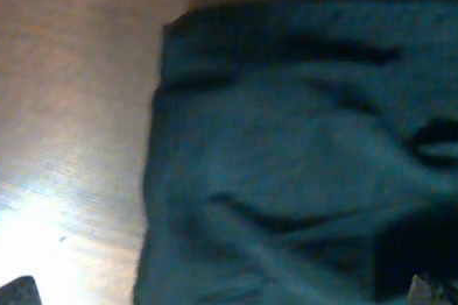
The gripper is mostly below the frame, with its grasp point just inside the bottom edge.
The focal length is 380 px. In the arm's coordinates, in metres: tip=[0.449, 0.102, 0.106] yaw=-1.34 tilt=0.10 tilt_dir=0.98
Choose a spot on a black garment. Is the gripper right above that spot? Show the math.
Black garment: at (374, 148)
Going straight down, the gripper lands at: (241, 147)
Offset right in the picture ≈ 0.068 m
Offset up in the picture ≈ 0.001 m
Picture right, in the arm's axes = (cos(yaw), sin(yaw)) = (cos(-1.34), sin(-1.34)) = (0.229, -0.973)
Picture up, in the arm's axes = (-sin(yaw), cos(yaw)) = (0.973, 0.229)
Move = offset right × picture right + offset up × picture up = 0.068 × (0.229, -0.973) + 0.001 × (0.973, 0.229) = (0.017, -0.066) m
Goal = tip + move = (0.449, 0.102) + (0.017, -0.066) = (0.466, 0.036) m
Length of the move = √(0.017² + (-0.066)²) = 0.068 m
Lined up (within 0.02 m)? 0.068 ≥ 0.02, so no
